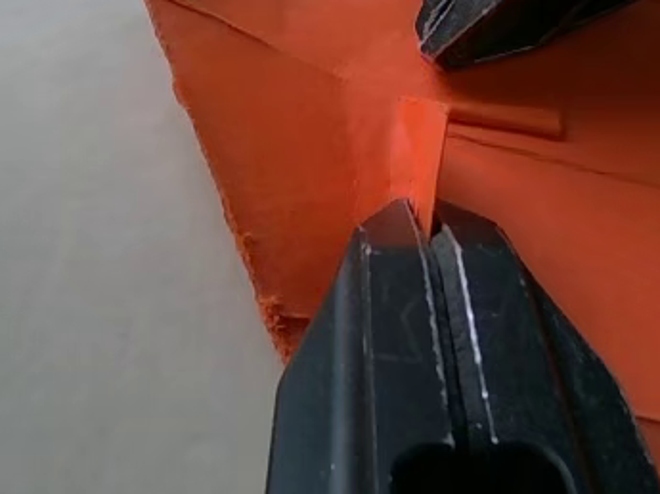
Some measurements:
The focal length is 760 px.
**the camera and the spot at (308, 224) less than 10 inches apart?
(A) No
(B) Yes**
B

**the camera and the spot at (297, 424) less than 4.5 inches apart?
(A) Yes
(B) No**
A

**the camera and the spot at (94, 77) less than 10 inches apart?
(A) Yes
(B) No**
A

